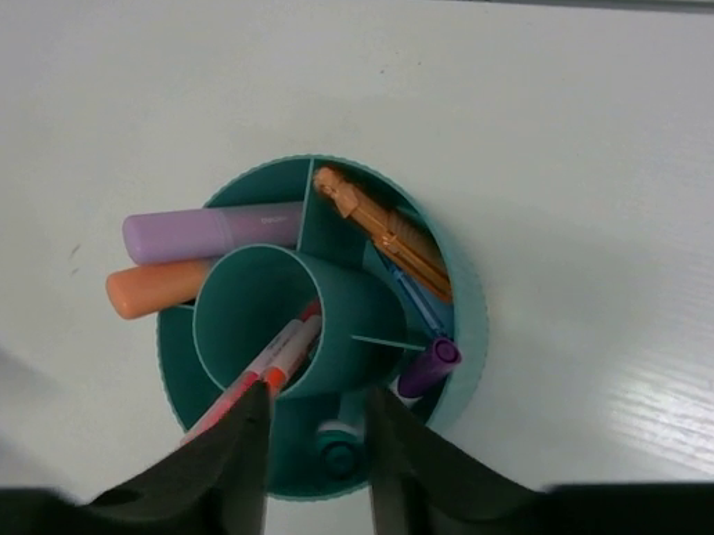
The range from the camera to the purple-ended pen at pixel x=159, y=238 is 238 millimeters.
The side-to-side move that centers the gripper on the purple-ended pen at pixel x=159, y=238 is 70 millimeters to the left.
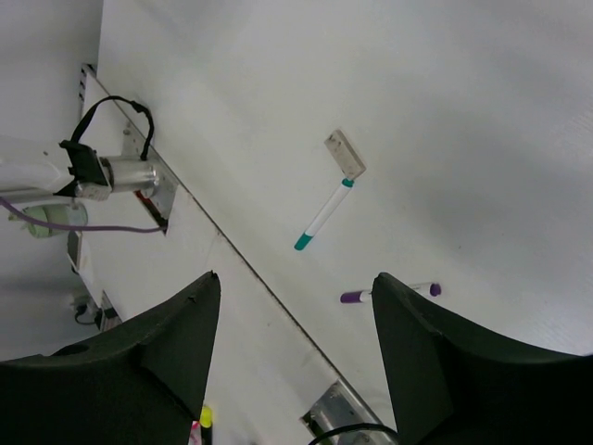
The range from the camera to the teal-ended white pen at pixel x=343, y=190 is 408 millimeters.
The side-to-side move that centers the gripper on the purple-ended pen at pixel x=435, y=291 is 134 millimeters to the right.
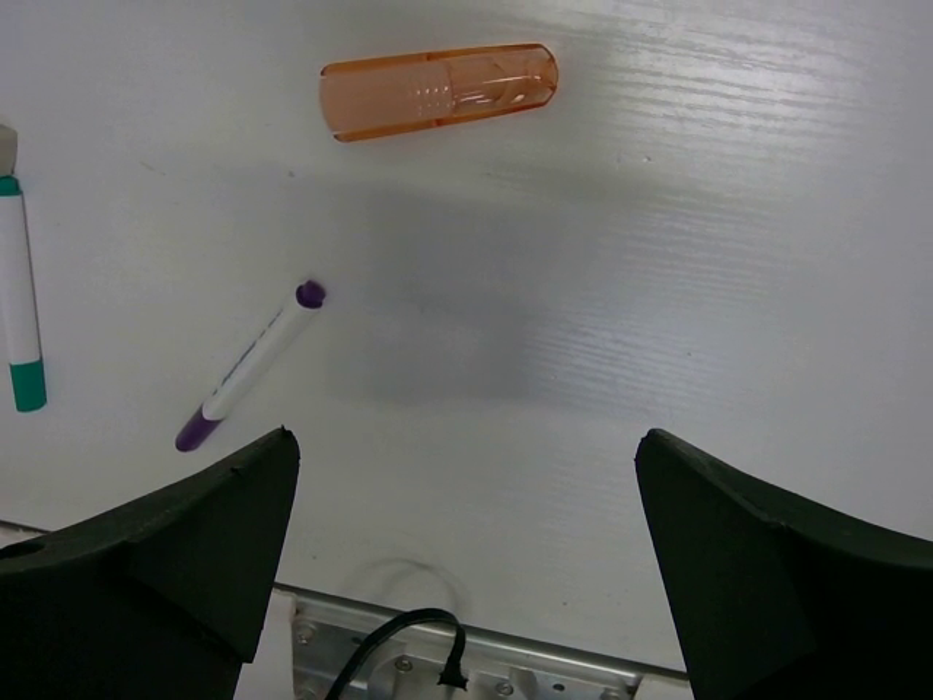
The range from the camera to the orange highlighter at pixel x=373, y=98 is 204 millimeters.
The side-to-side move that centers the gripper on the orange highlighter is 33 millimeters to the left.
